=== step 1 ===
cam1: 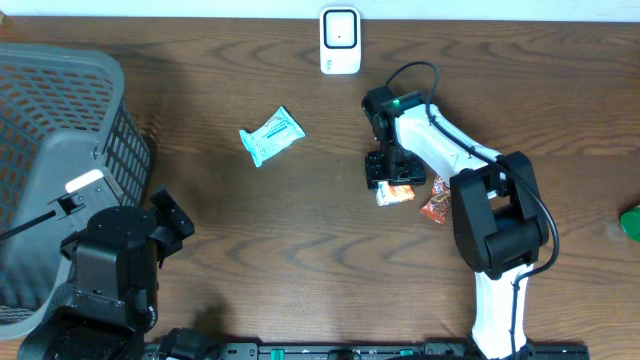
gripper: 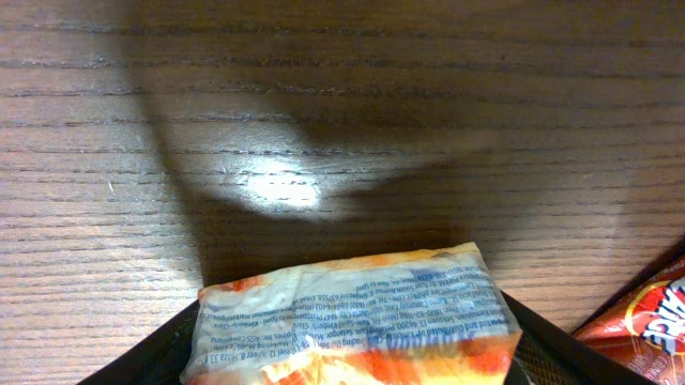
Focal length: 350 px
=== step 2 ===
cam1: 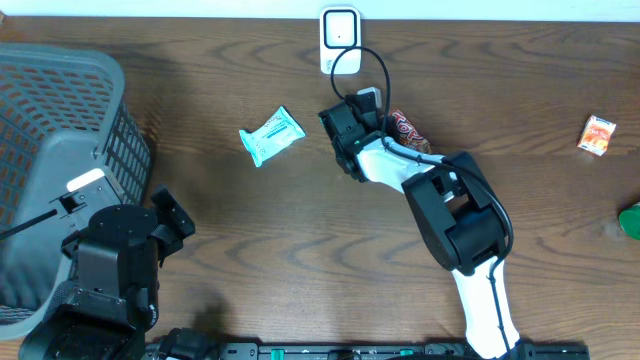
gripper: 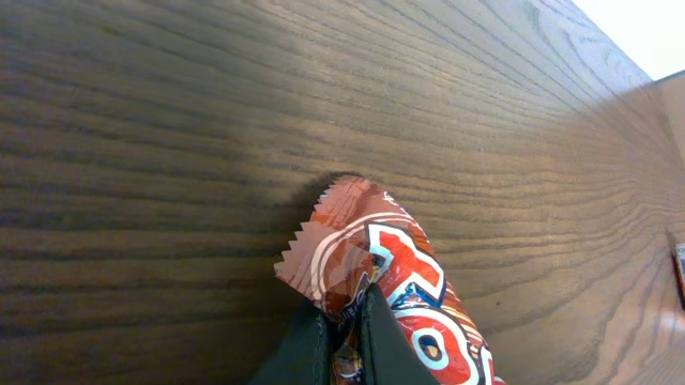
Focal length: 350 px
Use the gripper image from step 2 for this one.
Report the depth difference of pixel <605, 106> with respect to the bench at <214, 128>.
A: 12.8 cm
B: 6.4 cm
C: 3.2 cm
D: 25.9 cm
D
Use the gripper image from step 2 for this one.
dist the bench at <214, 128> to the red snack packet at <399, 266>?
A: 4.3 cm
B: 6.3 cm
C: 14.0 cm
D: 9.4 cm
B
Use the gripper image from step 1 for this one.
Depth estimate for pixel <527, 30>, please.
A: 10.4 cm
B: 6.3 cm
B
